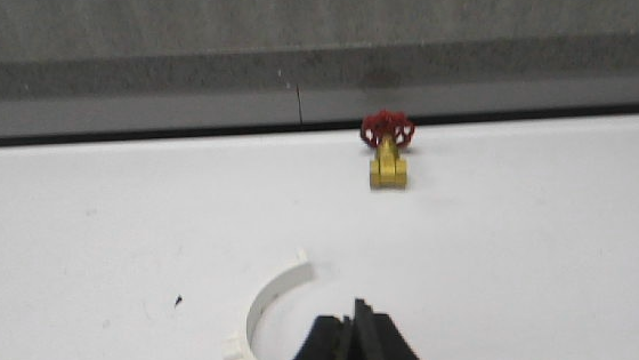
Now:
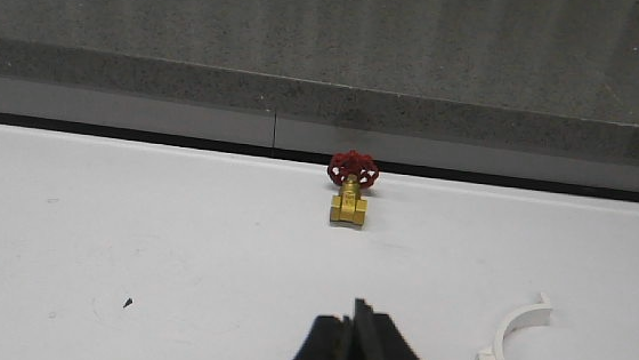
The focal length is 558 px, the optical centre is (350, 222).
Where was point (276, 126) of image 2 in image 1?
[300, 99]
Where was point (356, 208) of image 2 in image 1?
[396, 170]
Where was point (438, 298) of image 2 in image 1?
[499, 250]
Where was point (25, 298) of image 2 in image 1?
[76, 313]
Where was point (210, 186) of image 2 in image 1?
[243, 174]
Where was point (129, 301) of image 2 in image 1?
[179, 299]
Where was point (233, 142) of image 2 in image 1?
[260, 125]
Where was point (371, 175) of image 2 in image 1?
[407, 133]
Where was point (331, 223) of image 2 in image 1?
[372, 189]
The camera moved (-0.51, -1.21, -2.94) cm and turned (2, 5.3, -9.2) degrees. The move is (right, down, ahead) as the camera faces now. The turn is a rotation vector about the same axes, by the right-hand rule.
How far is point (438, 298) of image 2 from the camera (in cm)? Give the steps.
Match in image 1: (499, 250)
Lens distortion: small
Without the rotation = (499, 250) rotated by (-2, -5.3, 9.2) degrees = (438, 288)
Disparity in y = 288 - 298 = -10 px
Pixels from centre = 288 - 222 = 66 px
Depth = (focal length × move down - pixels from centre × move ahead) / disparity = (558 × (-1.21) - 66 × (-2.94)) / (-10) = (-675.18 - (-194.04)) / (-10) = -481.14 / (-10) = 48.1 cm
